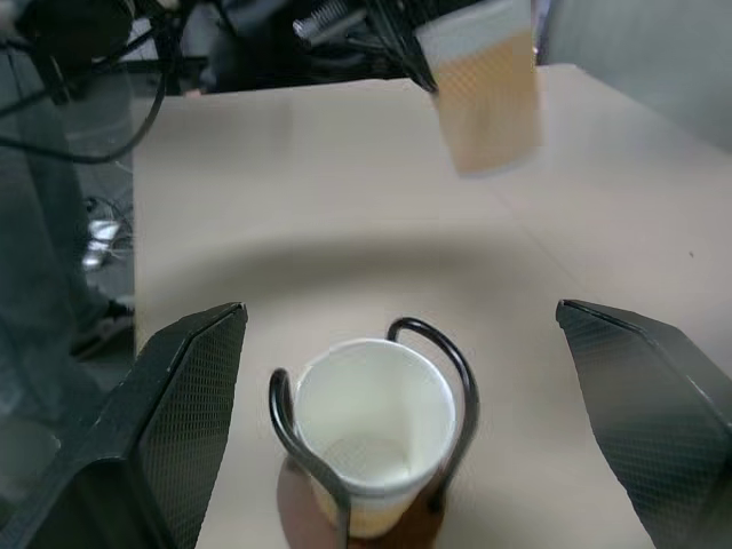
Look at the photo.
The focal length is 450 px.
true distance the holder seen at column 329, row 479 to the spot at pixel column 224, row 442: 111 millimeters
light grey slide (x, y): light grey slide not visible
